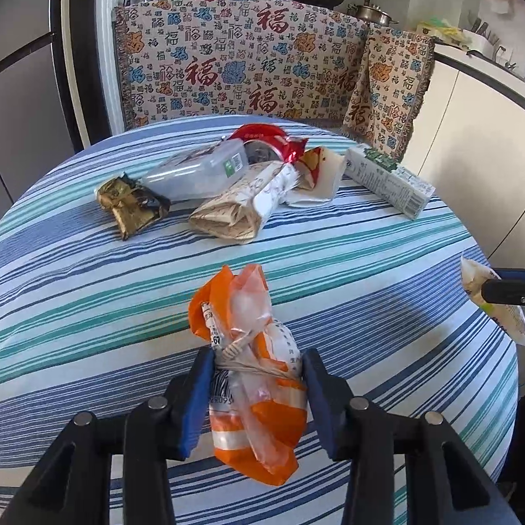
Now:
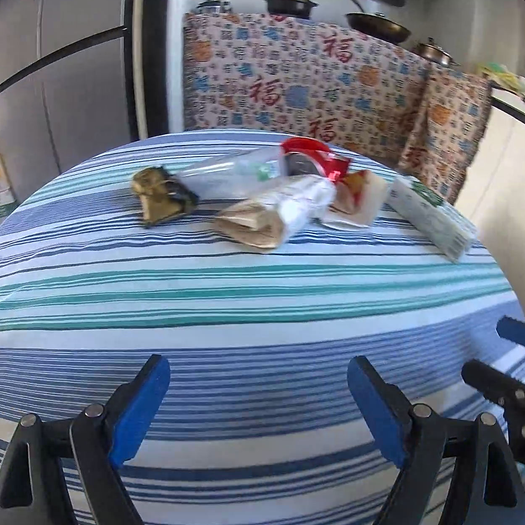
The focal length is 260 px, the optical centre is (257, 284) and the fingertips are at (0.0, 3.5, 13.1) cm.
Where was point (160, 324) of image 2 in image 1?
[168, 331]
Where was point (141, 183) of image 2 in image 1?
[109, 196]
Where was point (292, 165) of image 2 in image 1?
[251, 153]
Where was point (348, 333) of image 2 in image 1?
[334, 302]
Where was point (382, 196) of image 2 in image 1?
[340, 171]
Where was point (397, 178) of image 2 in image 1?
[350, 148]
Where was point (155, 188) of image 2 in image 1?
[124, 199]
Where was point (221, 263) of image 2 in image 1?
[206, 260]
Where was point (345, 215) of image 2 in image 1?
[307, 192]
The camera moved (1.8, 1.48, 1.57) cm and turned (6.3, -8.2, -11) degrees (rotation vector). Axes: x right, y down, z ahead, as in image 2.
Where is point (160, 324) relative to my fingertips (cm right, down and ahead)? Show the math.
Same point in image 1: (168, 331)
Lens distortion: small
Without the rotation = (168, 331) rotated by (-6.3, 8.2, 11) degrees = (196, 344)
Parallax in x = 196 - 160 = 36 px
Pixels from centre = 196 - 257 = -61 px
Depth = (focal length · move right - pixels from centre · move ahead) / parallax = (260 · 1.8 - (-61) · 1.57) / 36 = (468 - (-95.77)) / 36 = 563.77 / 36 = 15.7 cm
Right of the camera ≈ -6.2 cm
Down from the camera ≈ 2.6 cm
Offset = (right, down, depth) - fingertips = (-6.2, 2.6, 15.7) - (0.0, 3.5, 13.1) = (-6.2, -0.9, 2.6) cm
Between the fingers? no
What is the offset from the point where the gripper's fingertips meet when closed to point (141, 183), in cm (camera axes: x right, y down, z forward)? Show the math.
Same point in image 1: (109, 196)
Lens distortion: too large to triangulate
Depth ≈ 21.6 cm
Right of the camera ≈ -11.0 cm
Down from the camera ≈ -9.6 cm
Offset = (right, down, depth) - fingertips = (-11.0, -9.6, 21.6) - (0.0, 3.5, 13.1) = (-11.0, -13.1, 8.5) cm
Between the fingers? no
